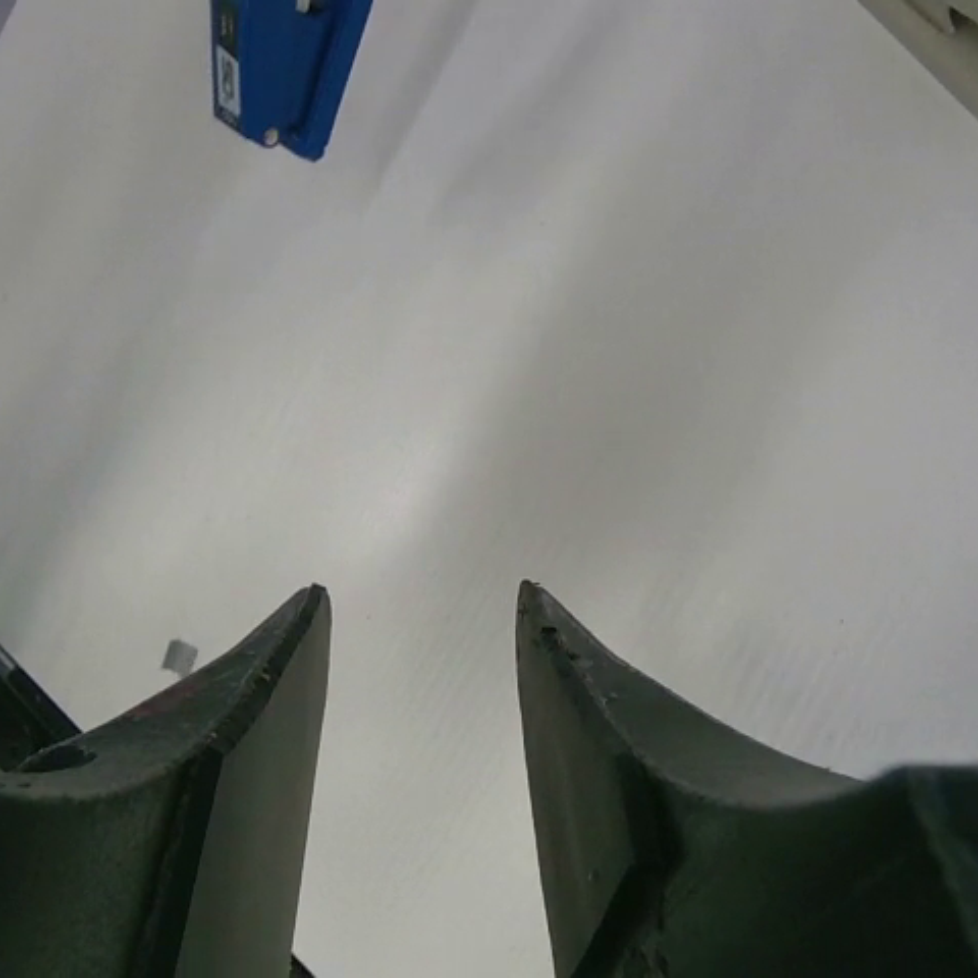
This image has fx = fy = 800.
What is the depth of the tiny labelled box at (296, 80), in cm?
29.6
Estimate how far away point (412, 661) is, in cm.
32.4
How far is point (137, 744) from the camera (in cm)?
7.7
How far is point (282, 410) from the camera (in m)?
0.377
